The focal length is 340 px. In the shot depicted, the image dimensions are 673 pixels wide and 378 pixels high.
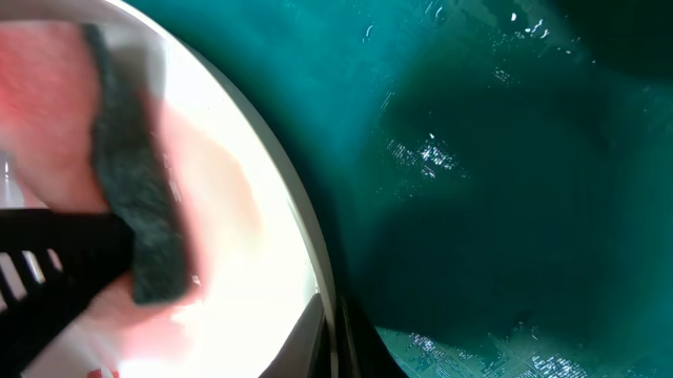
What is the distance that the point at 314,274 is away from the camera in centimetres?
9.7

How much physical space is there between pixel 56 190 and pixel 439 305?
115mm

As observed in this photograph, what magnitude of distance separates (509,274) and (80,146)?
124mm

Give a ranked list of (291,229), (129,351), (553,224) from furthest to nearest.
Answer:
(129,351), (291,229), (553,224)

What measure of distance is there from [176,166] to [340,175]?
5.5cm

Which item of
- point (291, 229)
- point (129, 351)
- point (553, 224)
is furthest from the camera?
point (129, 351)

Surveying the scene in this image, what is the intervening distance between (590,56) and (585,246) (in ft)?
0.125

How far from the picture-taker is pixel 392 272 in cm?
9.0

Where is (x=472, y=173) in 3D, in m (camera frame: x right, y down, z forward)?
(0.031, -0.003, 0.077)

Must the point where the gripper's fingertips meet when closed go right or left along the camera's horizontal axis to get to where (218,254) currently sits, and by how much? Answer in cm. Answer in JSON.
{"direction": "left", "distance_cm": 3.8}

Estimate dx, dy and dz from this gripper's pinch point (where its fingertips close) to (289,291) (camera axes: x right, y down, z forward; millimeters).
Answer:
(-13, -3, 8)

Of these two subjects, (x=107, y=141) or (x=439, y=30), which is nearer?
(x=439, y=30)

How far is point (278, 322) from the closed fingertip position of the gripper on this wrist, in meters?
0.024

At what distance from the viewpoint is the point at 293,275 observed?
10.1 cm

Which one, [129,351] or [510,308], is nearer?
[510,308]

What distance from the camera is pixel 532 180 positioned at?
0.072 meters

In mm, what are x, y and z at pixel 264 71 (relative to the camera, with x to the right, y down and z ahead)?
(-19, -31, 93)

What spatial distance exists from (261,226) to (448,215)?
0.053 metres

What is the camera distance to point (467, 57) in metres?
0.072

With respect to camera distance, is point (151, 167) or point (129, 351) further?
point (129, 351)

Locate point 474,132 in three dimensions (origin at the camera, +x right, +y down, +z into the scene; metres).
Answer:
(0.031, -0.012, 0.075)

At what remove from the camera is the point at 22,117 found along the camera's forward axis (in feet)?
0.320

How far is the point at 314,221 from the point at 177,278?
6.2cm

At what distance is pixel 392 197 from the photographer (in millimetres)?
86

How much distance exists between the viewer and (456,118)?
0.076m

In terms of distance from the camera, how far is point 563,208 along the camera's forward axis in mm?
71

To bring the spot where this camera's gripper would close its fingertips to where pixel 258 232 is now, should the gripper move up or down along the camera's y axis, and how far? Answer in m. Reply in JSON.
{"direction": "up", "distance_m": 0.021}
